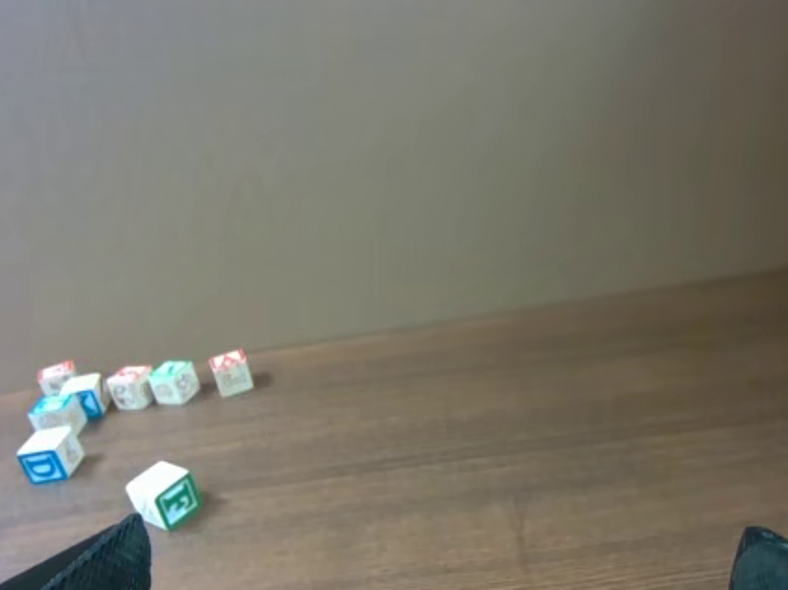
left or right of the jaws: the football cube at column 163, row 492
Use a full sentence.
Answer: With the gripper as reference, the football cube at column 163, row 492 sits to the left.
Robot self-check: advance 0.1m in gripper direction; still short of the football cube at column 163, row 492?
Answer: Yes.
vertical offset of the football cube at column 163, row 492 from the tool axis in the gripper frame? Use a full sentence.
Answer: In the gripper frame, the vertical correction needed to align with the football cube at column 163, row 492 is 0.184m down.
